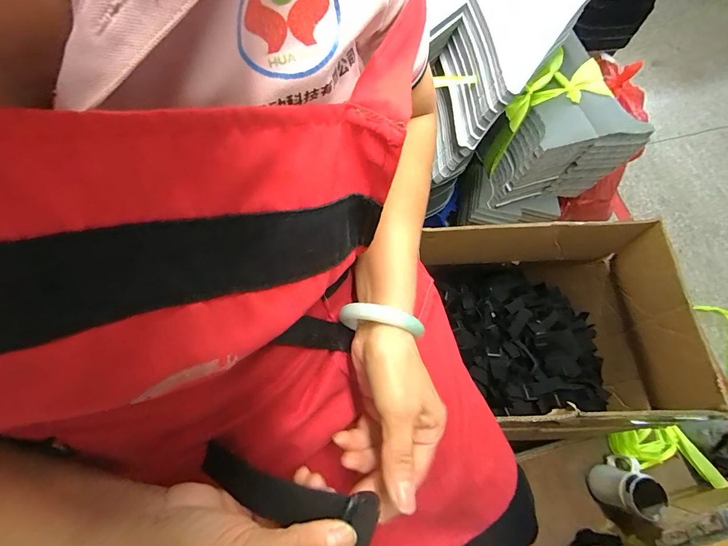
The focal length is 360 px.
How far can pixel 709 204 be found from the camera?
50.26 inches

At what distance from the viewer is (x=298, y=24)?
15.1 centimetres

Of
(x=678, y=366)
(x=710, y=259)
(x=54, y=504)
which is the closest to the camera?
(x=54, y=504)

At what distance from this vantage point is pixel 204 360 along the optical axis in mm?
184

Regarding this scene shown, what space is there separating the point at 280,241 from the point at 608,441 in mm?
942

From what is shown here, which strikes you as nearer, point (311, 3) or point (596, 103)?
point (311, 3)

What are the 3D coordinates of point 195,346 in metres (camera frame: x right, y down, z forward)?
(-0.086, 0.038, 0.182)

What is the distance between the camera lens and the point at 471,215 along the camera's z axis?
2.853 ft

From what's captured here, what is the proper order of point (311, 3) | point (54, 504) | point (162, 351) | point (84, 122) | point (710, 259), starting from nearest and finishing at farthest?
point (84, 122), point (311, 3), point (162, 351), point (54, 504), point (710, 259)

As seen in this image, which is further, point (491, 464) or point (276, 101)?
point (491, 464)

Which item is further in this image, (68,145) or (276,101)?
(276,101)

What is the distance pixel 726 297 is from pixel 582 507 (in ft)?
2.934

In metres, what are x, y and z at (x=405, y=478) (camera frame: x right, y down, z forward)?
(0.027, 0.136, 0.236)

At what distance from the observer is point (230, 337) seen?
19.1 cm

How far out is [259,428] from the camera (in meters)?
0.291

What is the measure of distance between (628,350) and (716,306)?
66.7 cm

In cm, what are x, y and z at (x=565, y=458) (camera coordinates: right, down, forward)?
(47.4, 43.8, 84.1)

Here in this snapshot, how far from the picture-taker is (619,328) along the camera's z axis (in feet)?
2.616

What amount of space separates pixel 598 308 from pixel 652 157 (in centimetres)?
76.1

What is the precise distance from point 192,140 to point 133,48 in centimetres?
3.5

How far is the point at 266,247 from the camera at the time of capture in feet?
0.633

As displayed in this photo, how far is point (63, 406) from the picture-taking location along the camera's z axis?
0.159 m

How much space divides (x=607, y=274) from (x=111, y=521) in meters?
0.957
